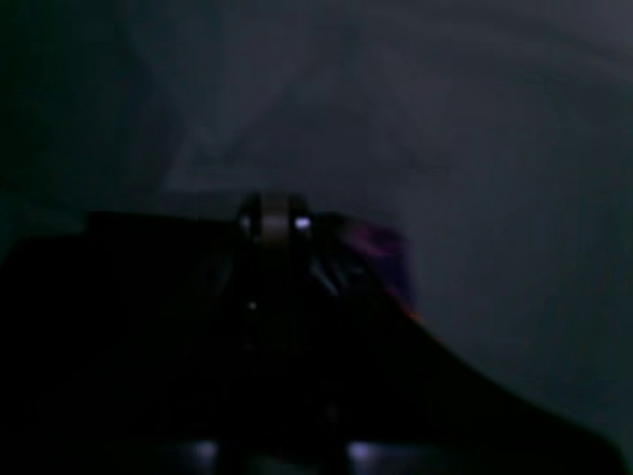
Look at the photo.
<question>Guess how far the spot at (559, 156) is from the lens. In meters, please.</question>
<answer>Maybe 0.265 m.</answer>
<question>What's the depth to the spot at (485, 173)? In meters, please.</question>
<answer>0.258 m.</answer>
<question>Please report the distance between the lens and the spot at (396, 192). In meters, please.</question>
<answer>About 0.251 m.</answer>
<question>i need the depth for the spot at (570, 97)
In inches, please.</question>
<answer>The camera is 10.9 in from the spot at (570, 97).</answer>
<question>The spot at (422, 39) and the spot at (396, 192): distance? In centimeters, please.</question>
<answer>They're about 12.7 cm apart.</answer>
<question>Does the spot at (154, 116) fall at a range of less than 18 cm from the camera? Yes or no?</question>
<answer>No</answer>
